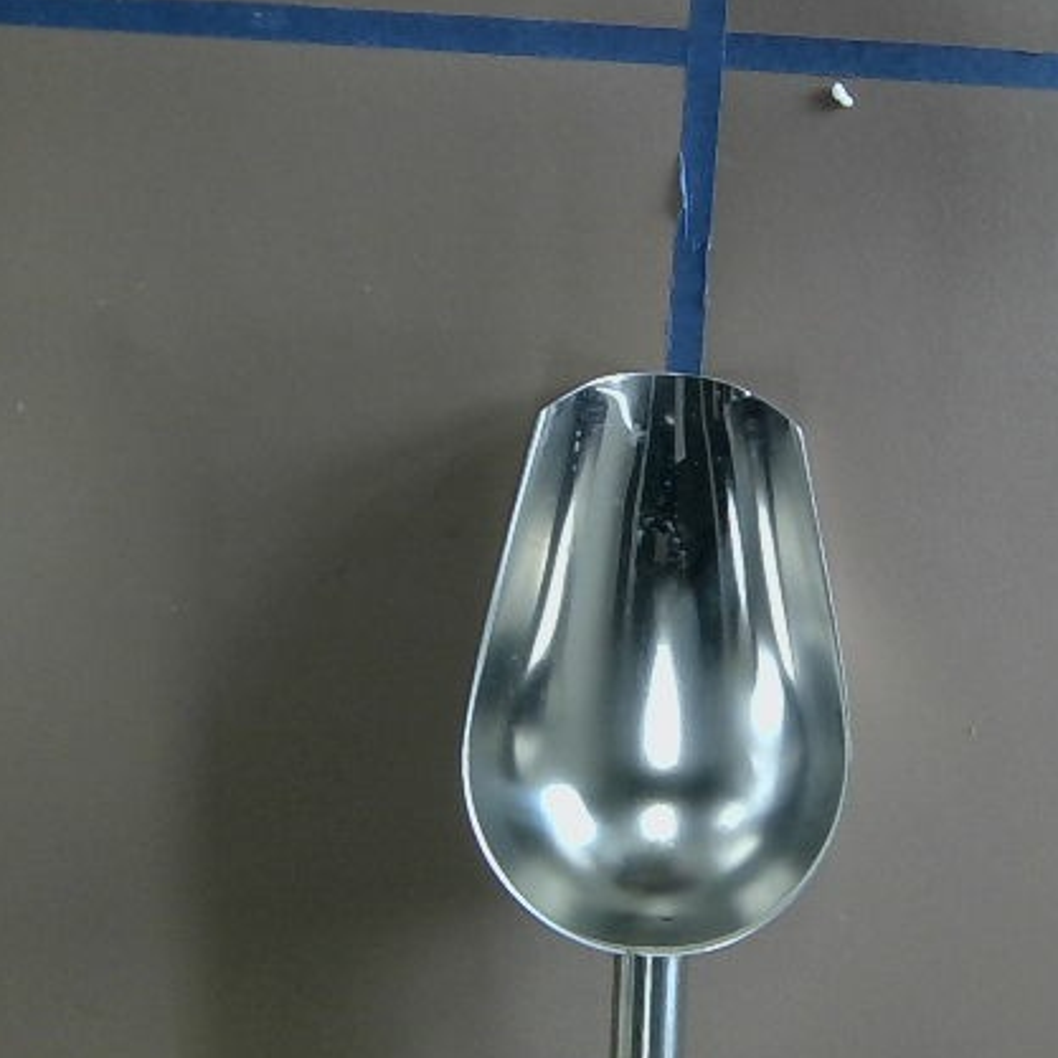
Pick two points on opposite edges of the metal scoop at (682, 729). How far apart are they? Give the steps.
True size ≈ 9.9 cm
Endpoints: (465, 729), (846, 729)
Apparent size = 846 − 465 = 381 px
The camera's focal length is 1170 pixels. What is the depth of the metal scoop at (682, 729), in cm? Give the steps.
Distance from the camera = focal length × true size ÷ apparent size = 1170 × 9.9 ÷ 381 = 30.4 cm
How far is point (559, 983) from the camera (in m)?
0.34
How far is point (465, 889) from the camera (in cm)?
33.5
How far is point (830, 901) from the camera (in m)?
0.34
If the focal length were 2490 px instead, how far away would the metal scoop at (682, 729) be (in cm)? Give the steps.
Distance from the camera = focal length × true size ÷ apparent size = 2490 × 9.9 ÷ 381 = 64.7 cm
